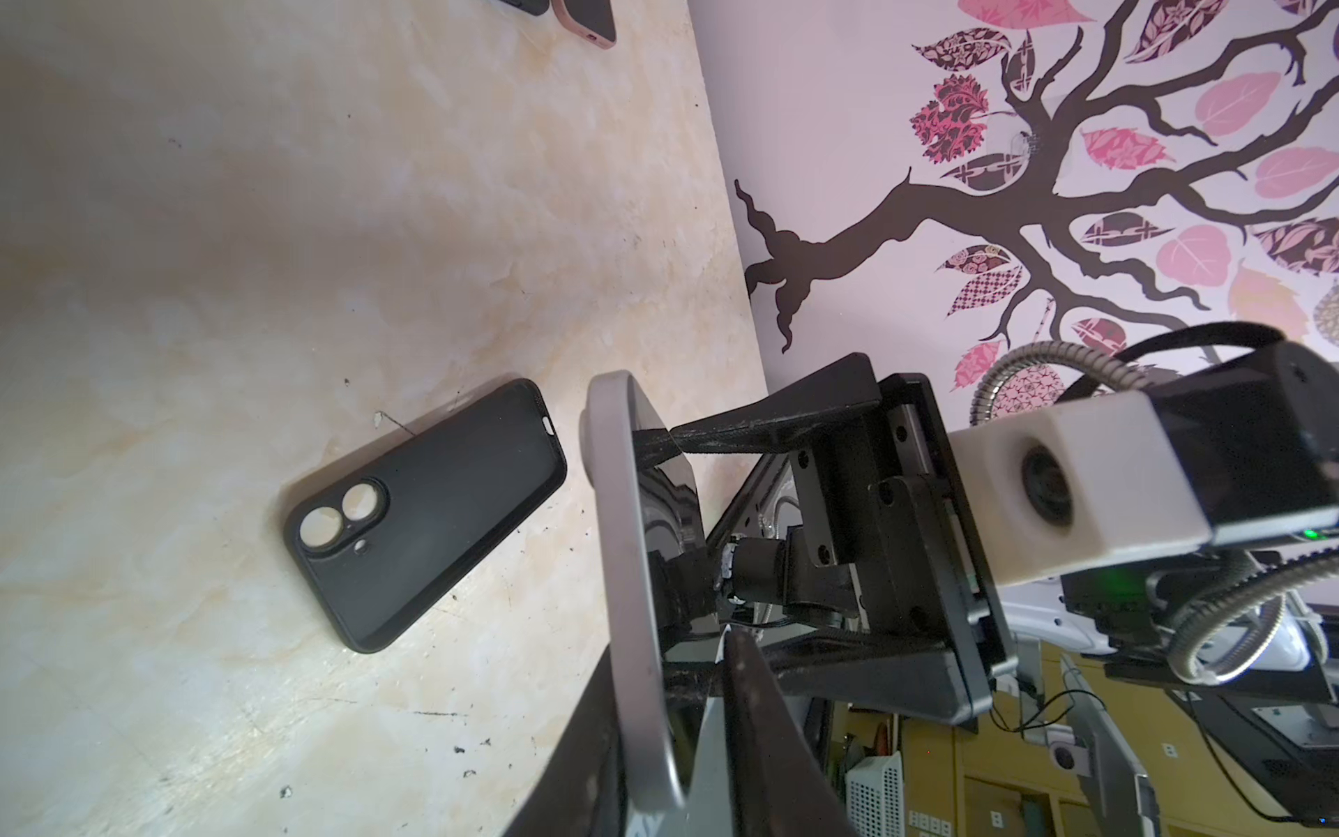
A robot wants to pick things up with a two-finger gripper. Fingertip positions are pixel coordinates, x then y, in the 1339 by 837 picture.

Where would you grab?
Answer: [[384, 435], [453, 594]]

